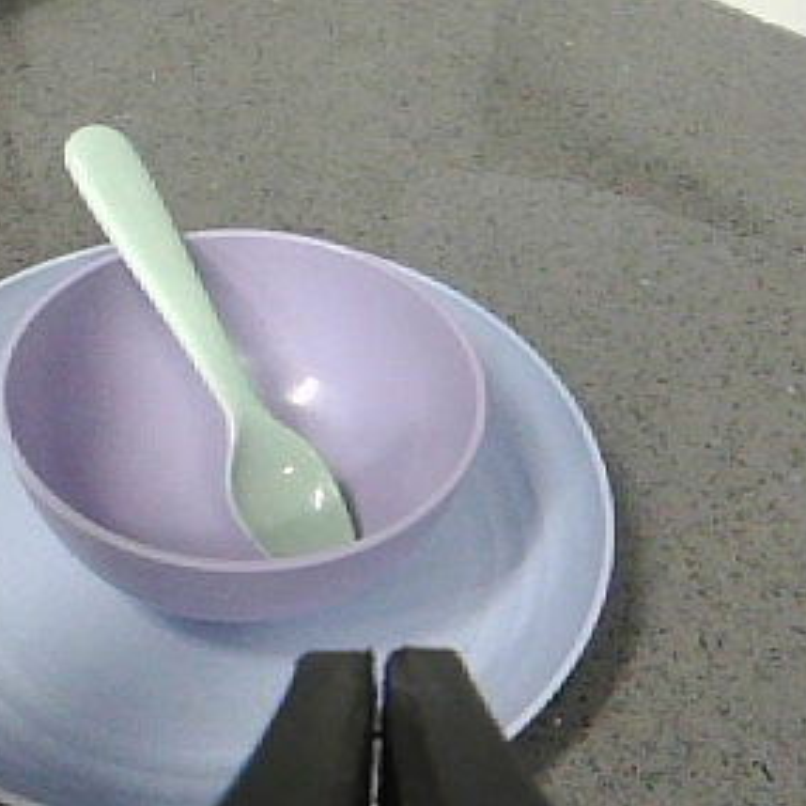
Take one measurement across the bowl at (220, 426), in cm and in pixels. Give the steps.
True size ≈ 12.4 cm
Edges: (7, 426), (483, 426)
Apparent size = 483 − 7 = 476 px
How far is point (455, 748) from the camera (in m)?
0.10
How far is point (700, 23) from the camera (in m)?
0.66
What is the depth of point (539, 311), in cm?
49.9
